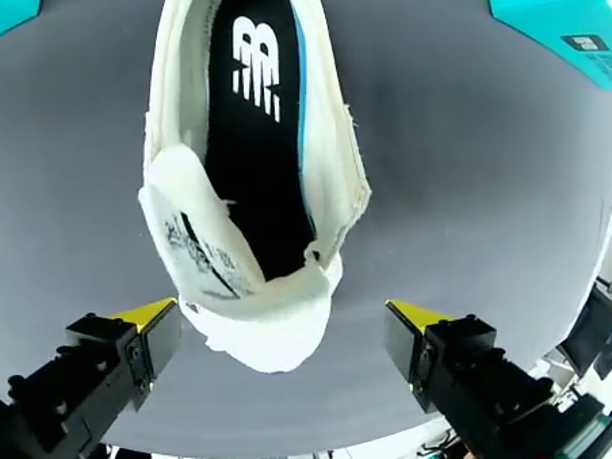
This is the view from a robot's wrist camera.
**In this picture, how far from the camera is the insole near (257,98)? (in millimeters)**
140

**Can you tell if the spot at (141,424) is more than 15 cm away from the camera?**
yes

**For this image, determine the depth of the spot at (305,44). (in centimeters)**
9

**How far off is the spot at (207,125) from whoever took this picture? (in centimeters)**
15

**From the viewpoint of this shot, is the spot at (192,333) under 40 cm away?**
yes

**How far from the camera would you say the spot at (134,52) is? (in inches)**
6

